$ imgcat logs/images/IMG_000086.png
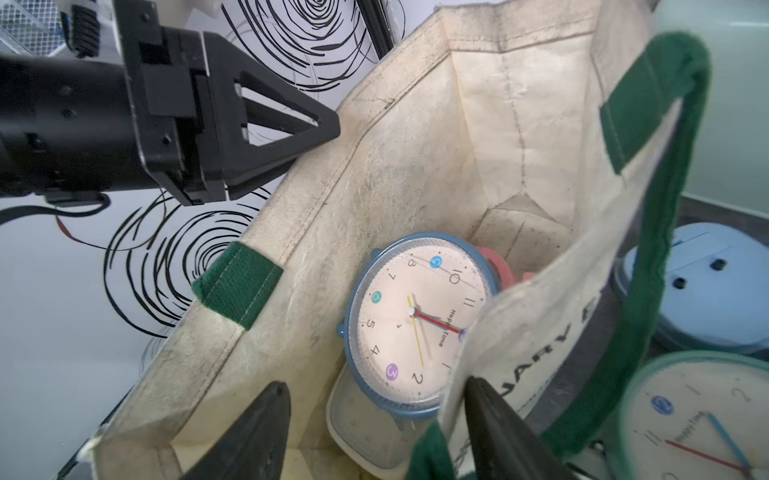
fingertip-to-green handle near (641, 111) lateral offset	10.5 centimeters right.
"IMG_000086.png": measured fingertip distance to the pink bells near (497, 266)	14.0 centimeters.
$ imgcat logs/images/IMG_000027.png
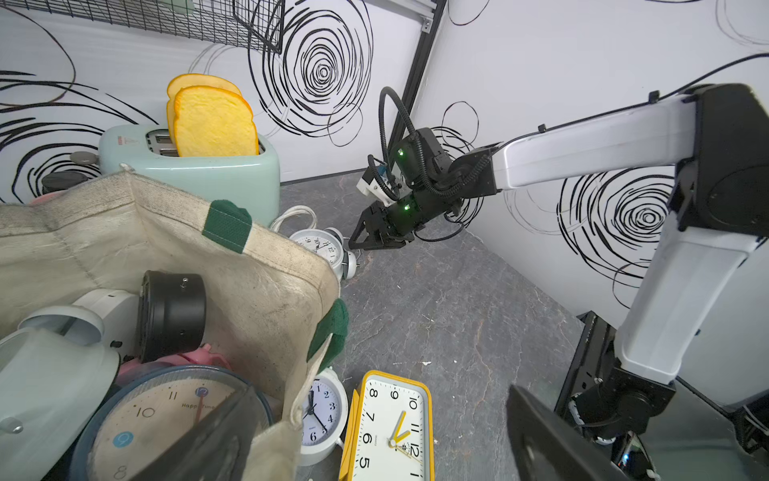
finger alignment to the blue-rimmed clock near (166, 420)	16.5 centimeters left, 11.8 centimeters down.
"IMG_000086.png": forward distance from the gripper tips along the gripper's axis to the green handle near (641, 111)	5.6 centimeters.
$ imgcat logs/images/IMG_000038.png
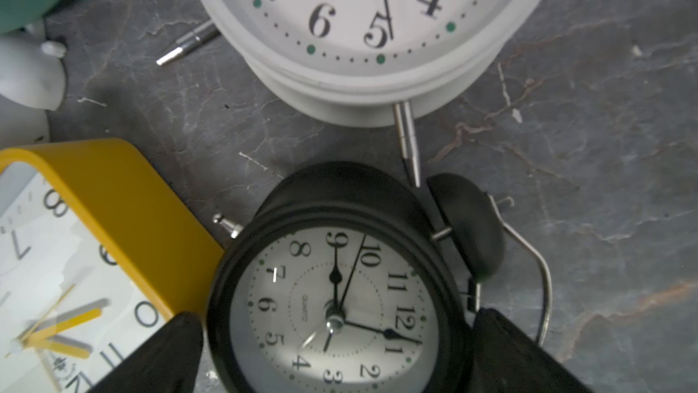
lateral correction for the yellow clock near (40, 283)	Left.
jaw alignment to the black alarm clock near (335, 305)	0.1 centimeters left, 0.6 centimeters up.
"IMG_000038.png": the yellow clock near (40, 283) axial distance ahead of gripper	2.4 centimeters.
